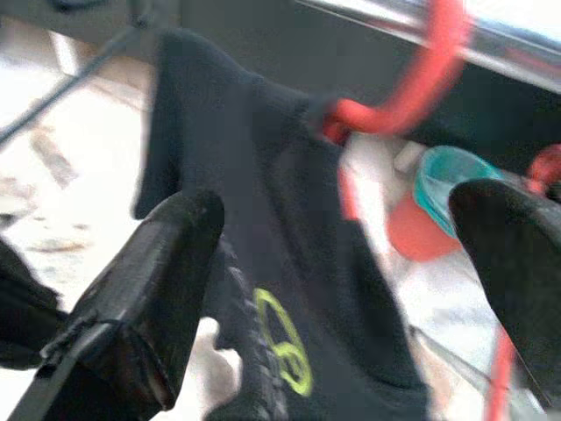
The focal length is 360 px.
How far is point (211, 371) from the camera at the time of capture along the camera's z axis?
79.5 centimetres

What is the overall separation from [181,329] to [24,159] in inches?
43.74

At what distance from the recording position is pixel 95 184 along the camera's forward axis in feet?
3.131

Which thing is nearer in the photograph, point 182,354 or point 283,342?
point 182,354

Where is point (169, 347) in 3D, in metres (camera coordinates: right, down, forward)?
(-0.021, 0.026, 0.064)

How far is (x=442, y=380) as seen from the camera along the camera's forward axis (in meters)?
0.908

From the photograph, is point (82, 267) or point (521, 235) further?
point (82, 267)

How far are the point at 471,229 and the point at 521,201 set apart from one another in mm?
18

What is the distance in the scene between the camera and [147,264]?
62mm

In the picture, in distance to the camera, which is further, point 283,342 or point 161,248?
point 283,342

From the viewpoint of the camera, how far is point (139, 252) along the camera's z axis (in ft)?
0.211

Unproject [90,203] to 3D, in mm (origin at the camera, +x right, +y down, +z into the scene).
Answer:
(-511, -8, 928)

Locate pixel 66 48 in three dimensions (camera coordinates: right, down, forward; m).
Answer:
(-0.637, -0.462, 1.023)

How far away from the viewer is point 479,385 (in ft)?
3.061

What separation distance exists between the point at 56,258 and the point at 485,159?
1.160 meters

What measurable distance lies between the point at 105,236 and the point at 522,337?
0.963 metres

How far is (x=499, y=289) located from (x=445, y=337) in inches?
40.59

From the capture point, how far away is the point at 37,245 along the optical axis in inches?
33.25

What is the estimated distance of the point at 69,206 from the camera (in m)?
0.909

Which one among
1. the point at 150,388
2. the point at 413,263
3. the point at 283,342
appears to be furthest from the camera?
the point at 413,263

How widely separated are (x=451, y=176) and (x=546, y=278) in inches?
37.11

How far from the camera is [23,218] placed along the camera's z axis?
0.867m

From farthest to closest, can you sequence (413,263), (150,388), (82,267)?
(413,263) → (82,267) → (150,388)
